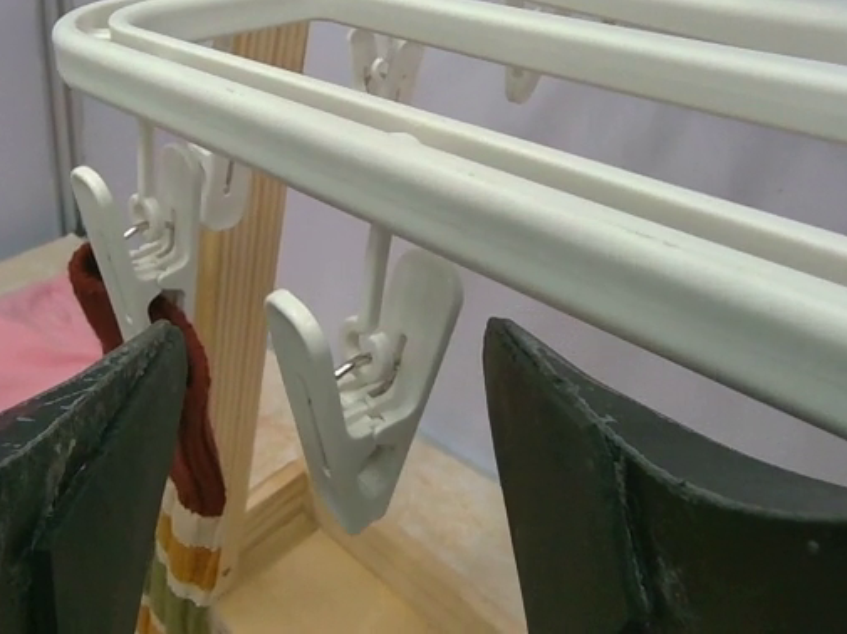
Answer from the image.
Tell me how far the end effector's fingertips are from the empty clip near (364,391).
approx. 1.5 centimeters
